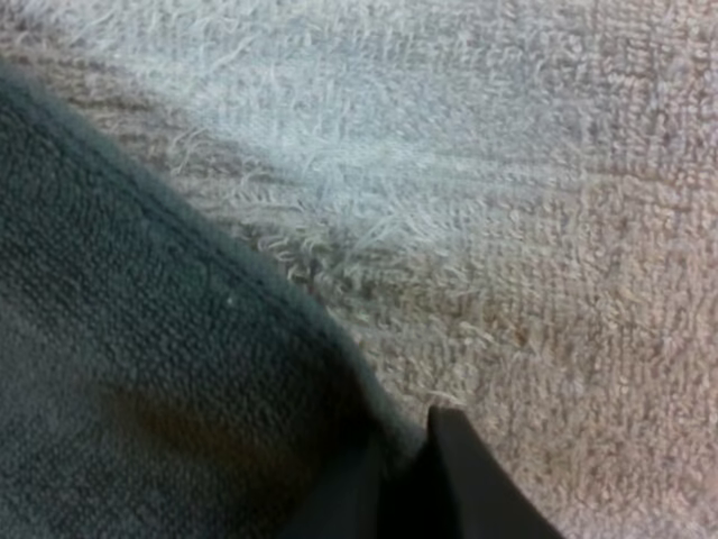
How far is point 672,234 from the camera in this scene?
0.143 metres

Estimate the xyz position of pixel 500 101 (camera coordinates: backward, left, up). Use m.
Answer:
(-0.141, -0.027, 0.037)

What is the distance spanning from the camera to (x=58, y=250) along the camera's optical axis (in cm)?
14.5

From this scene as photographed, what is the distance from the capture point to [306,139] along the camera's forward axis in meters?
0.145

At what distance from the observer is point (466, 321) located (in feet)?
0.493

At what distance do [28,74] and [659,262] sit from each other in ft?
0.456

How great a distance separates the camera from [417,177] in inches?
5.70

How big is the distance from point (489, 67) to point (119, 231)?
0.083 metres

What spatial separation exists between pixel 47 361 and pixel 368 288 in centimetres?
7.1

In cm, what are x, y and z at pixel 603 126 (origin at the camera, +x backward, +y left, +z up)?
(-14.0, -4.8, 3.1)

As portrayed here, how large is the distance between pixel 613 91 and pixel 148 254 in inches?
3.94

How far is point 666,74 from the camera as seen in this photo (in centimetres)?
13.7

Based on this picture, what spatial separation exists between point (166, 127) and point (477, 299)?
0.076 m

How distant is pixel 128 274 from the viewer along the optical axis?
14.3 centimetres

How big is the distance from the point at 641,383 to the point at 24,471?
136 mm

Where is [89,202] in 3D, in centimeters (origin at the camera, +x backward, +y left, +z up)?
(-14.3, 5.8, 1.6)

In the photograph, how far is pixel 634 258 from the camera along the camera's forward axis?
5.71 inches

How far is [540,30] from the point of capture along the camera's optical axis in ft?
0.452
